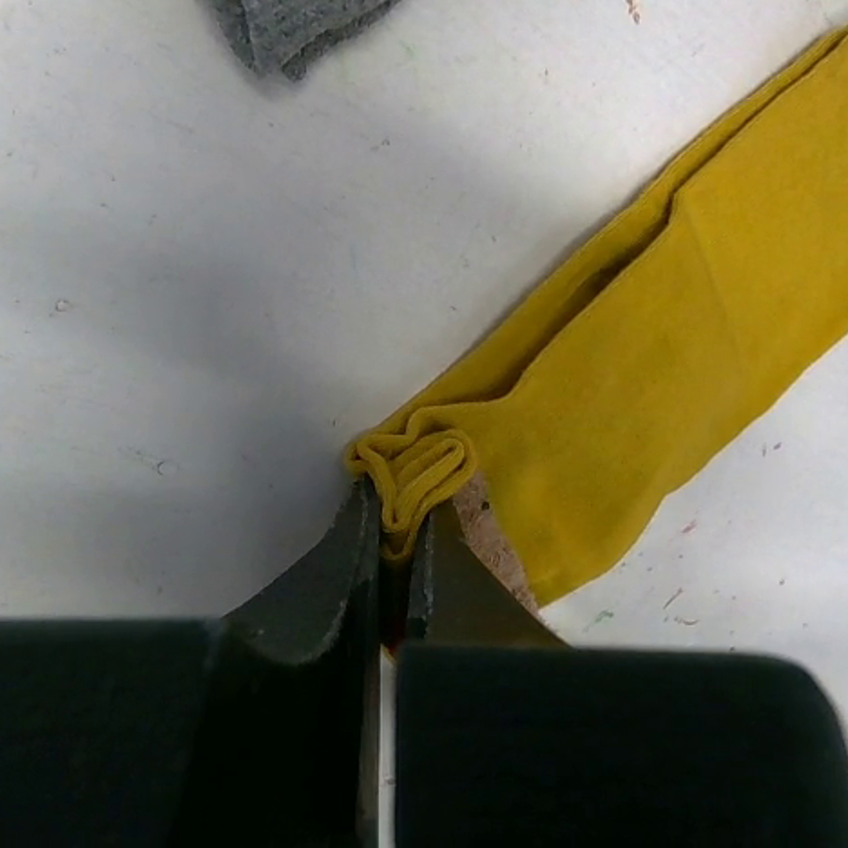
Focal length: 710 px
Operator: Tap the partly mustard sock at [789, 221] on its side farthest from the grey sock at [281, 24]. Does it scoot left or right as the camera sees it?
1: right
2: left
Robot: 2
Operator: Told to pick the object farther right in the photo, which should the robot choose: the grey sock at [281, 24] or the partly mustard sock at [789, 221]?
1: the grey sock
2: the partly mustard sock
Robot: 2
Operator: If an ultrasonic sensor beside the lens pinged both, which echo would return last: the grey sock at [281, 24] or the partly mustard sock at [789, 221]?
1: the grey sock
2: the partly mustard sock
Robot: 2
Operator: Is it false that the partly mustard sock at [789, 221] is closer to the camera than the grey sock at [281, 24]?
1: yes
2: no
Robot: 1
